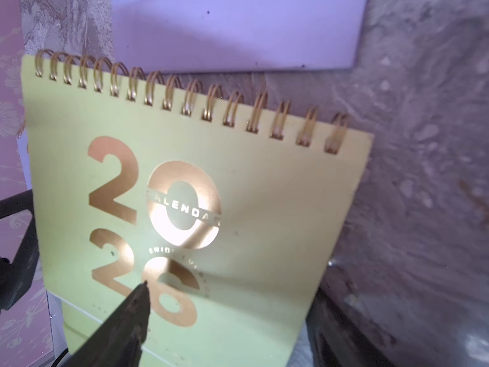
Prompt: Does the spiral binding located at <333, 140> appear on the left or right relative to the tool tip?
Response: Right.

